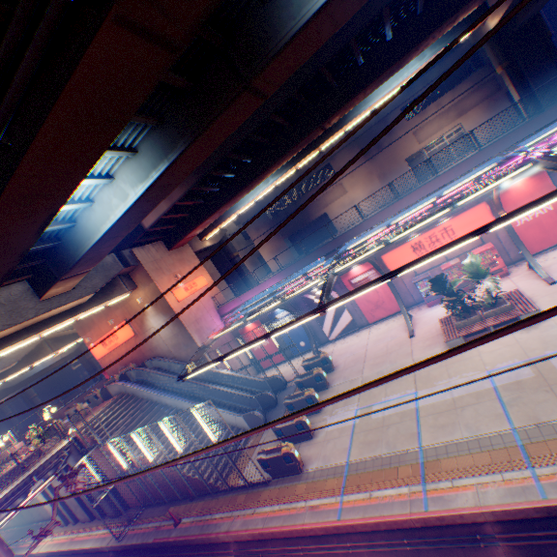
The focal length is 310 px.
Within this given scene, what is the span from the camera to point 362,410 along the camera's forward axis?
49.9 feet

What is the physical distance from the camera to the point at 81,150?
8.01 meters

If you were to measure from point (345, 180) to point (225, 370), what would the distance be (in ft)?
95.1

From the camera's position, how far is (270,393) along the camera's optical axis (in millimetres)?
20904

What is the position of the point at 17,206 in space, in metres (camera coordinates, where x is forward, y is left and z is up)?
(8.47, 7.31, 2.01)

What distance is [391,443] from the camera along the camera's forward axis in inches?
485

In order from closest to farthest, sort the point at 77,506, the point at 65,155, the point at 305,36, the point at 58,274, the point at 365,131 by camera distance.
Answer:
1. the point at 65,155
2. the point at 305,36
3. the point at 58,274
4. the point at 77,506
5. the point at 365,131

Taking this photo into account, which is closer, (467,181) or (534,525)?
(534,525)

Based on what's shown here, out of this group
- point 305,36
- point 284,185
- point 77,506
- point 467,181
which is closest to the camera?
point 305,36

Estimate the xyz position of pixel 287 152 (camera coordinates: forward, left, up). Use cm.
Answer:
(2123, -59, 857)

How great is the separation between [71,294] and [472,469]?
21600 mm

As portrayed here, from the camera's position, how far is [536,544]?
315 inches

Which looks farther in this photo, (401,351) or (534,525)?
(401,351)

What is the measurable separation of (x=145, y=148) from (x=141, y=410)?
17328 mm

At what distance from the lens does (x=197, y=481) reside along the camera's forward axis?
16500 mm

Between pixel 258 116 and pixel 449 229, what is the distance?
44.4 ft

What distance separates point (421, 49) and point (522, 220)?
11.5 metres

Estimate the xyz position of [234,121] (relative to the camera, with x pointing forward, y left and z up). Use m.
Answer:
(11.94, 1.71, 6.03)

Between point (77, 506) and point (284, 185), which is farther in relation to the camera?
point (284, 185)

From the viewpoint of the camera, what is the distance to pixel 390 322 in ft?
73.6

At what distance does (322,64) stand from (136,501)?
2722cm

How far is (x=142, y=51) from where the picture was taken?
6.43m

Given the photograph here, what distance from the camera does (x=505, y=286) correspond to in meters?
17.9
